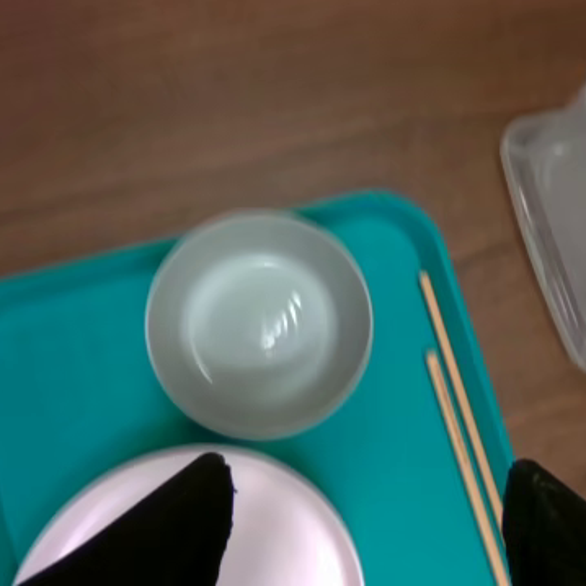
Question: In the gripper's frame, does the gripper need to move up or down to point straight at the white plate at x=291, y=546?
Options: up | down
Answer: down

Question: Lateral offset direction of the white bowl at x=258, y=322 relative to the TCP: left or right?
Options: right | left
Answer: left

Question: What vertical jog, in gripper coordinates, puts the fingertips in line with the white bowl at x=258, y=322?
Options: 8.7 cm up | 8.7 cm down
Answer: 8.7 cm down

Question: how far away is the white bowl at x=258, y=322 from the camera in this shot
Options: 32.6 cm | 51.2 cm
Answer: 32.6 cm

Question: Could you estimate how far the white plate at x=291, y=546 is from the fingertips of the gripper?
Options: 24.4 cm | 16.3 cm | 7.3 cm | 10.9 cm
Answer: 24.4 cm

